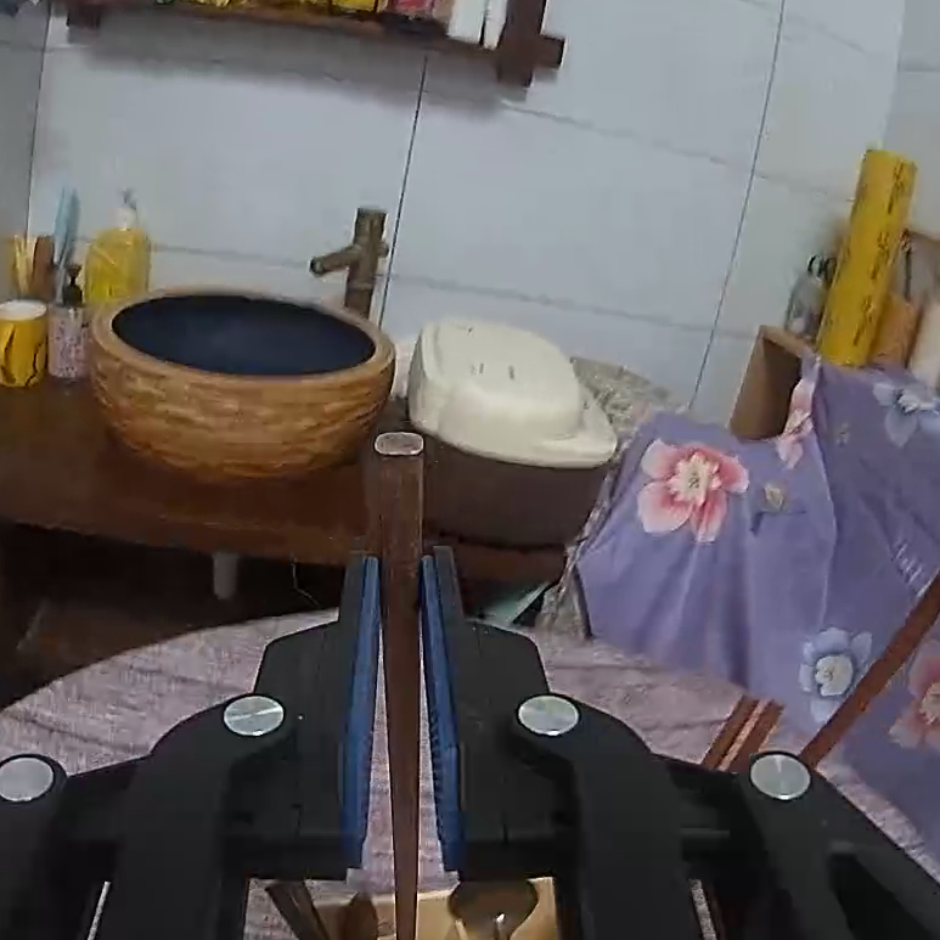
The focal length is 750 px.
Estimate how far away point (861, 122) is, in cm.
114.2
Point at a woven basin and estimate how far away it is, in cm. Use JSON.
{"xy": [226, 386], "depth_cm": 74.6}
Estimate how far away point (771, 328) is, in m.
1.255
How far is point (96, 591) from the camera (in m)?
0.971
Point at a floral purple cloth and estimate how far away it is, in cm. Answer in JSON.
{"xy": [766, 567], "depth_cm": 82.0}
